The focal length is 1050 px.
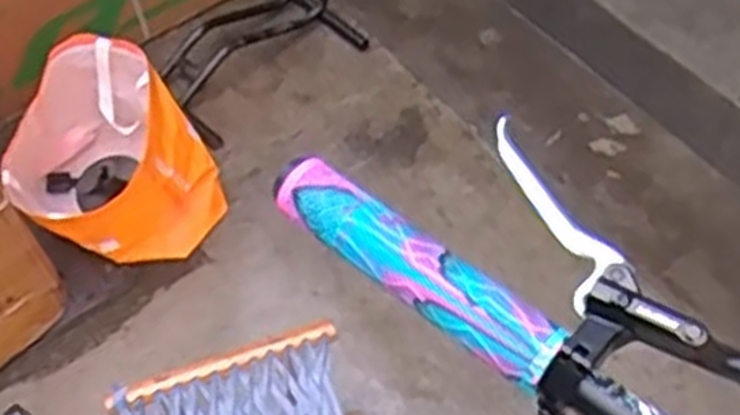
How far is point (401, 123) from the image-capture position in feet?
6.05

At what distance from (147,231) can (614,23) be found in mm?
885

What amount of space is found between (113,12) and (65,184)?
1.101 ft

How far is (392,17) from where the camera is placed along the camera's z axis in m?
2.07

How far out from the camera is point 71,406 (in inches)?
63.39

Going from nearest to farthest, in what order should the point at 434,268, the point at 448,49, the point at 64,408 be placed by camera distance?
the point at 434,268 < the point at 64,408 < the point at 448,49

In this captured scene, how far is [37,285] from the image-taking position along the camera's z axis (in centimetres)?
165.8

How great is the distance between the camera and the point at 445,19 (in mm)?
2057

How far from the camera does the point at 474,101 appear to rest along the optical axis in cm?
184.4

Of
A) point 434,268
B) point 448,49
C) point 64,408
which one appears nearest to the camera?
point 434,268

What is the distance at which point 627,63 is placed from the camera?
1879 mm

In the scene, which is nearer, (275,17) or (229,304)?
(229,304)

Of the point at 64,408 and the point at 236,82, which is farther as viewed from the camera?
the point at 236,82

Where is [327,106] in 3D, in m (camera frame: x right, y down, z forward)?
(-0.077, -0.182, 1.893)

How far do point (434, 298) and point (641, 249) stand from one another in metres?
1.27

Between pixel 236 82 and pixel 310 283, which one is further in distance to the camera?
pixel 236 82

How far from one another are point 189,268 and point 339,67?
0.48 m

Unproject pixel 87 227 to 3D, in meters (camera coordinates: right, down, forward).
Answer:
(-0.447, 0.032, 1.655)

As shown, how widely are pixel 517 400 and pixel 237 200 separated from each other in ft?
1.98

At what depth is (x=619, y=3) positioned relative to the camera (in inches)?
72.92

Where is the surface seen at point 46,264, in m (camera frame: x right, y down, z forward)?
(-0.516, 0.091, 1.666)

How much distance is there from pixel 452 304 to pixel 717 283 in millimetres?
1281

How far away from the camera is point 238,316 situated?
167.6 cm
